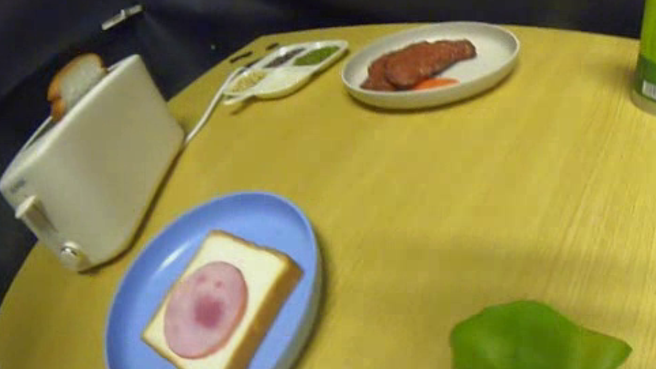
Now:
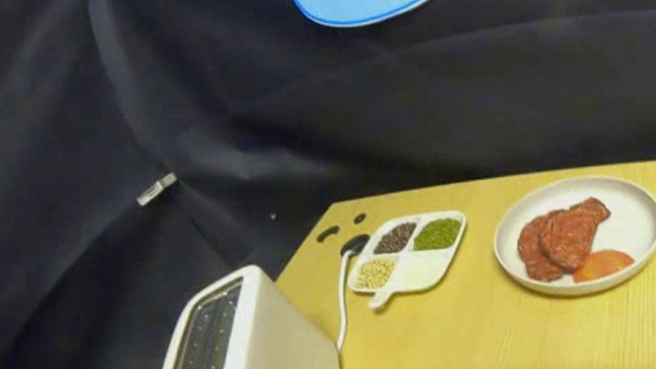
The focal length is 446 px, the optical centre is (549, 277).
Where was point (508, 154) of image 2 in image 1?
[422, 7]
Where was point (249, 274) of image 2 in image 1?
[132, 62]
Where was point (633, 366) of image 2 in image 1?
[399, 180]
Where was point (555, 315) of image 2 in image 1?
[366, 125]
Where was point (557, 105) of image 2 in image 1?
out of view
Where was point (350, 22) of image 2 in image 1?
out of view
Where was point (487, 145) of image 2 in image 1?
out of view
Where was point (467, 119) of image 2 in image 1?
out of view
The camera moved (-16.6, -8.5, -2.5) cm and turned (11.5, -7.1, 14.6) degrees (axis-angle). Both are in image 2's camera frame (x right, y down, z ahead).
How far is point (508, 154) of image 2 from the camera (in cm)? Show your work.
In image 1: (422, 7)
Lens distortion: too large to triangulate
Estimated depth ≈ 71.5 cm
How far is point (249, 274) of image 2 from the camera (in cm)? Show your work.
In image 1: (132, 62)
Lens distortion: too large to triangulate
Estimated depth ≈ 36.6 cm
